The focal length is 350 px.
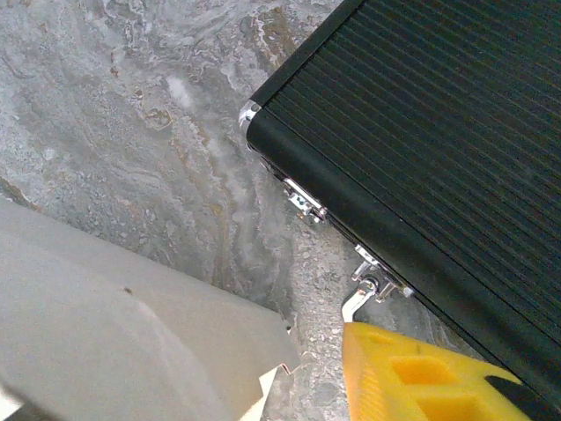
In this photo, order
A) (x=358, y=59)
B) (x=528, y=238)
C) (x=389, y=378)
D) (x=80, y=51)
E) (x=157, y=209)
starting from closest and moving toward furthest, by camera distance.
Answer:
(x=389, y=378) → (x=528, y=238) → (x=358, y=59) → (x=157, y=209) → (x=80, y=51)

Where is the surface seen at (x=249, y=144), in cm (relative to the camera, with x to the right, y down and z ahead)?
(-1.5, -3.3, 17.0)

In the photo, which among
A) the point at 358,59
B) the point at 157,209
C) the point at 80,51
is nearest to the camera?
the point at 358,59

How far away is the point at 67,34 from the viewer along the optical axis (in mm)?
294

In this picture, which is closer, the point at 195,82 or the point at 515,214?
the point at 515,214

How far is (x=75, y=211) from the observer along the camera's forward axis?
24.8cm

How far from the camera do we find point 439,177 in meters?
0.138

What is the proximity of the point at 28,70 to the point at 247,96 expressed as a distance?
20.5 centimetres

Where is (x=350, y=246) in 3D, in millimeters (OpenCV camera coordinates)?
(41, 21, 202)

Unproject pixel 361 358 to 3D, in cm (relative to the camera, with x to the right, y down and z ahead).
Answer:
(1.7, 3.2, 7.4)

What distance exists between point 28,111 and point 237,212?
20.7cm

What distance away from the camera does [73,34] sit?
293mm

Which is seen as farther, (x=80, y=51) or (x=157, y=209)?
(x=80, y=51)

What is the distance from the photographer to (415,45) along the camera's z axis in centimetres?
15.4

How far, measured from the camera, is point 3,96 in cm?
29.2

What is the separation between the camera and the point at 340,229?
0.580 ft

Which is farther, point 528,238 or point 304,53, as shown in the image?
point 304,53

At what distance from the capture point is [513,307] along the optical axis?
0.398 ft

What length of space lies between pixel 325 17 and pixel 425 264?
0.196m

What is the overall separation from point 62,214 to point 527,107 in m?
0.285

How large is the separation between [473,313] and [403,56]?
11.2 centimetres

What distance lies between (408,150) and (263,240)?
0.342ft

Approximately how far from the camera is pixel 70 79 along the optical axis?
28.0 cm
